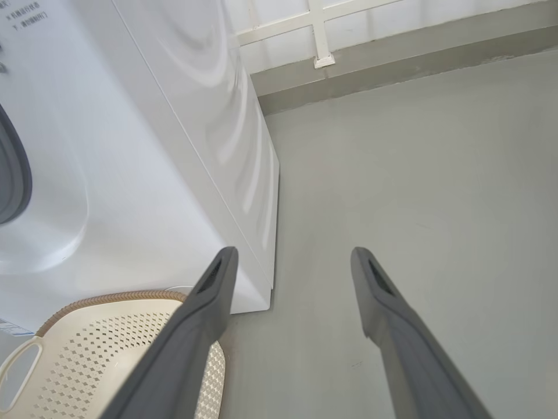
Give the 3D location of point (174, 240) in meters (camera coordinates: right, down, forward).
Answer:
(-0.122, 0.036, 0.330)

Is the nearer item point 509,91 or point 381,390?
point 381,390

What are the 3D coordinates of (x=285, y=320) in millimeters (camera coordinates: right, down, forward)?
(10, 184, 457)

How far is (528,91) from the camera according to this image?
0.71 metres

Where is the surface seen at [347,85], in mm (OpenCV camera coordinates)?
(224, -403, 959)

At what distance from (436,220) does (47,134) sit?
0.56 meters

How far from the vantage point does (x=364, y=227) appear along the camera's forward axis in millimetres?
554

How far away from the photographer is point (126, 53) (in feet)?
0.73

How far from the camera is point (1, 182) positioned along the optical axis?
0.978 ft

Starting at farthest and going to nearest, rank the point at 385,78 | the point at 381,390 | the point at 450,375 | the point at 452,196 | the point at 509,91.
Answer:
the point at 385,78, the point at 509,91, the point at 452,196, the point at 381,390, the point at 450,375

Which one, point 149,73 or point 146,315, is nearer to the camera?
point 149,73

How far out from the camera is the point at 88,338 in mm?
452

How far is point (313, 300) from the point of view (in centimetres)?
47.0

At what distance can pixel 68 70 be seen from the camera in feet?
0.67

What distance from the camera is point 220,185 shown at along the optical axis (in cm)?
35.1

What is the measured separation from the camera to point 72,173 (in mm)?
282

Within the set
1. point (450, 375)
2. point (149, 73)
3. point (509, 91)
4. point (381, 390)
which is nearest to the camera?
point (450, 375)

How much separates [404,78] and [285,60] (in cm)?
45.4

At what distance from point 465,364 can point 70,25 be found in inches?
20.28

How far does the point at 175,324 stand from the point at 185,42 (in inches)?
13.59

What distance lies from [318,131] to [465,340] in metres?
0.66

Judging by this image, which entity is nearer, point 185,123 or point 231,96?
point 185,123

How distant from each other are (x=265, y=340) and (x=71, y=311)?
0.30 metres
